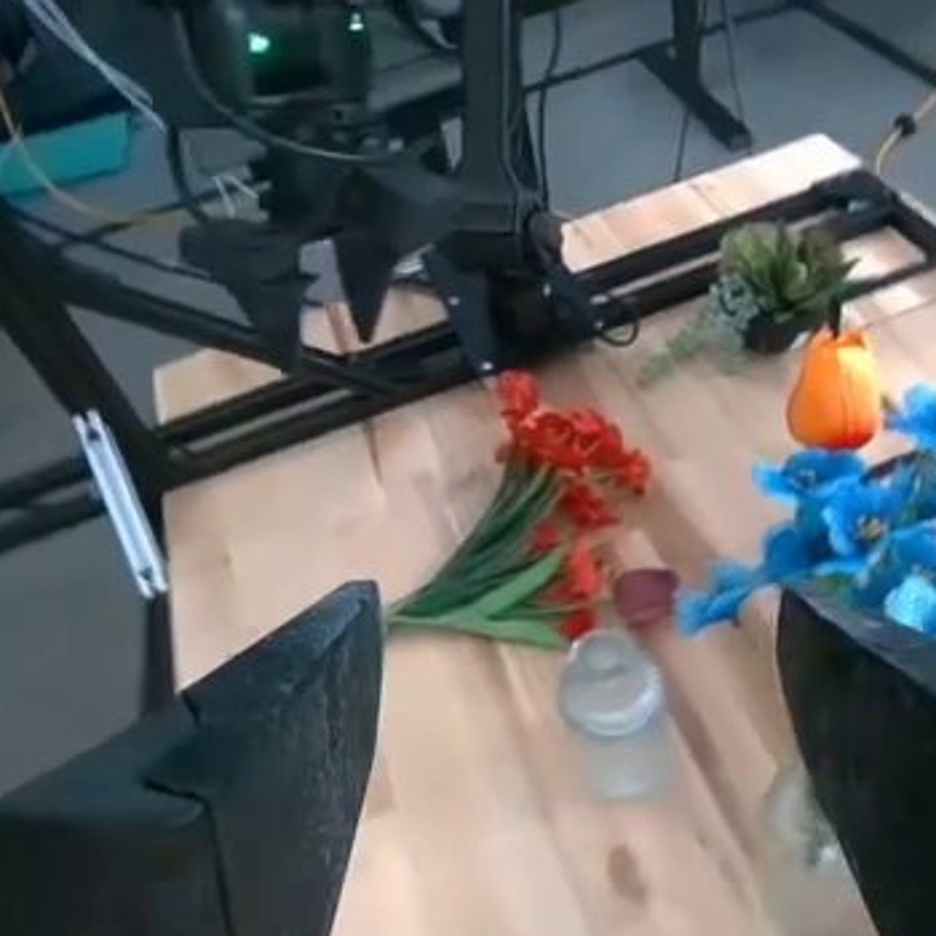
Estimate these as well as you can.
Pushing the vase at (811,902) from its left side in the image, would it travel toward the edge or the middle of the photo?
the edge
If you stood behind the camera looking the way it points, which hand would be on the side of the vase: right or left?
right
